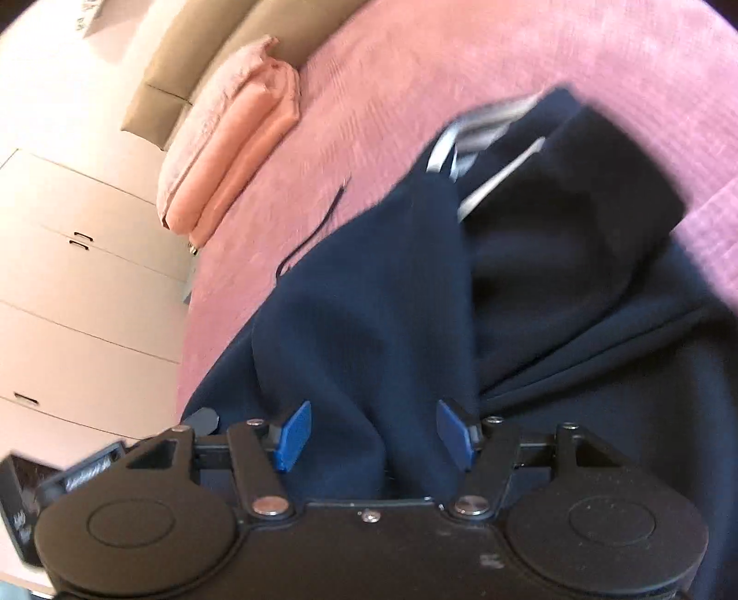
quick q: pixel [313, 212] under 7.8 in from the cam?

nope

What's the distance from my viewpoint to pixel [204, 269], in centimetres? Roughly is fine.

97 cm

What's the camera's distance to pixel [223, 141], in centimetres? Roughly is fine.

82 cm

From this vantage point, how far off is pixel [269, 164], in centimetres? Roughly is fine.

82 cm

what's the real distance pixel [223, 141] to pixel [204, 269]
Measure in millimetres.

393 mm

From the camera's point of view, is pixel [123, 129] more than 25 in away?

yep

